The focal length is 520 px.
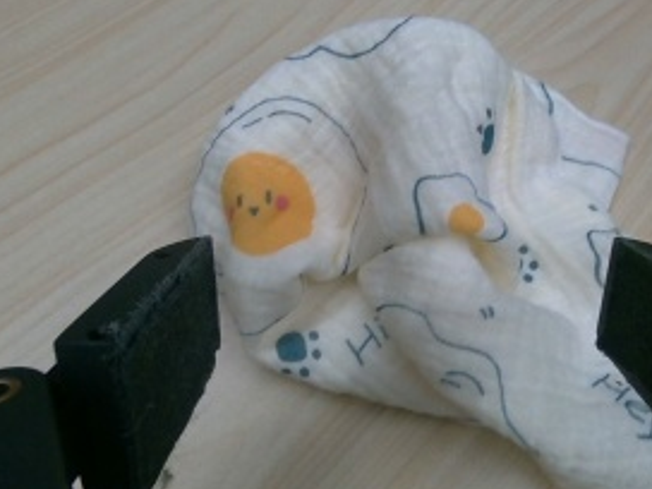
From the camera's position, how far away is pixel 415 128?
14.2 centimetres

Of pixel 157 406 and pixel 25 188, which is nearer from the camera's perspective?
pixel 157 406

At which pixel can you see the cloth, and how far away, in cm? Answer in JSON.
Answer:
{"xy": [418, 236], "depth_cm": 14.3}

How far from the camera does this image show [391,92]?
151 mm

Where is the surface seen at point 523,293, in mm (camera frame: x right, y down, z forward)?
(67, 17, 173)

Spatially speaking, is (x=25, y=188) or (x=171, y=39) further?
(x=171, y=39)

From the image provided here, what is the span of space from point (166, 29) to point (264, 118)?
0.100 m

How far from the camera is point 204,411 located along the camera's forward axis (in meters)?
0.168

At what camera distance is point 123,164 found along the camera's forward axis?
8.02 inches

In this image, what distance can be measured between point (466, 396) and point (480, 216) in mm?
47

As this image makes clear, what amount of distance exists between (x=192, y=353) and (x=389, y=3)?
210 millimetres

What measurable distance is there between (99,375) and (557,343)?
0.397ft

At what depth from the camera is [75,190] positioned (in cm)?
19.9

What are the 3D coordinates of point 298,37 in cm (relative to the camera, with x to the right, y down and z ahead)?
(-1.2, -9.3, 23.2)

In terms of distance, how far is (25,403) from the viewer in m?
0.063

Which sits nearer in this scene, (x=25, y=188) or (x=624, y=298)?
(x=624, y=298)

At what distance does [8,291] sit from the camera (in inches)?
7.21

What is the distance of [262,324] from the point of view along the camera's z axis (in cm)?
15.2
